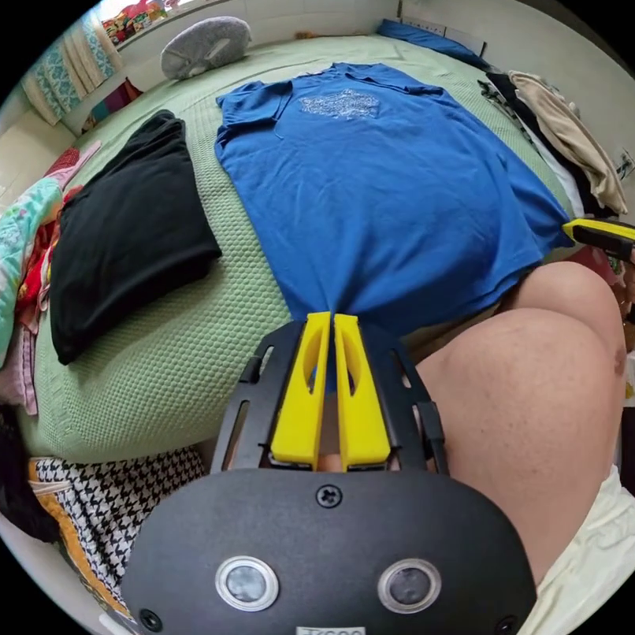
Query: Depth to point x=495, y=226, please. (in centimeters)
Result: 18.6 centimetres
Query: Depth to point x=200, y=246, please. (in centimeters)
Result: 19.4 centimetres
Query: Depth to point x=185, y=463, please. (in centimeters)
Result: 44.5 centimetres
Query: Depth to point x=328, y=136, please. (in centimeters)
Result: 22.8 centimetres
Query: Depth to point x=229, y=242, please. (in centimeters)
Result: 21.3 centimetres
